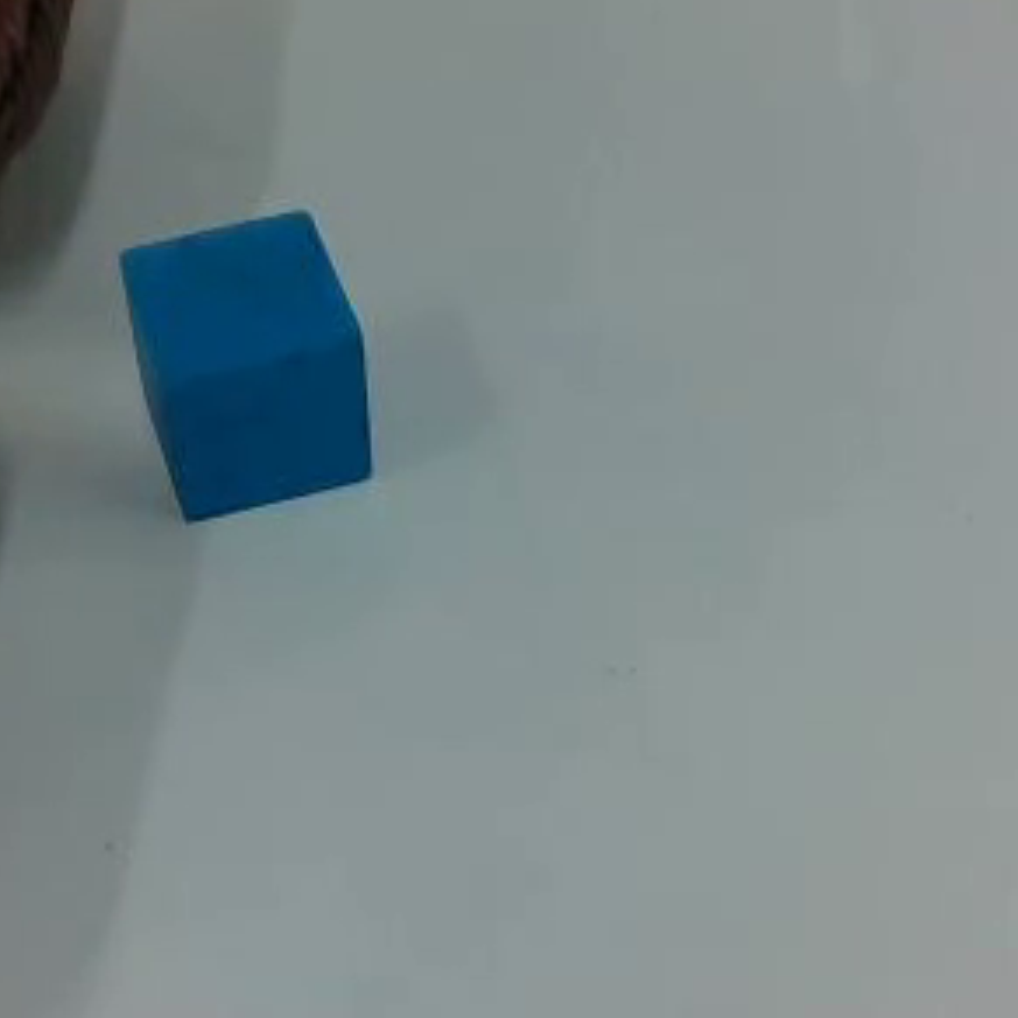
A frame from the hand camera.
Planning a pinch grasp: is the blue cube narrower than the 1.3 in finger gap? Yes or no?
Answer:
No
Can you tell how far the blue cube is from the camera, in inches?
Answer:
Approximately 19.3 in
